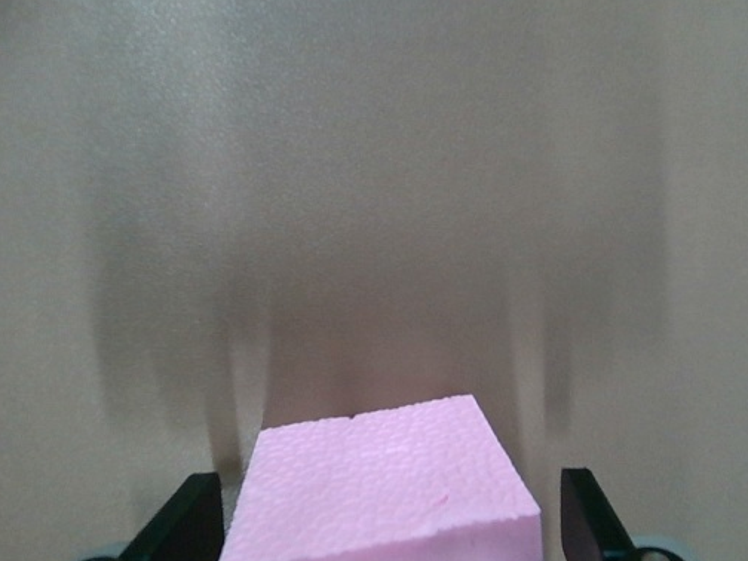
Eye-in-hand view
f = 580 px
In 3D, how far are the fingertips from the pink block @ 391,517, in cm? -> It's 5.1 centimetres.
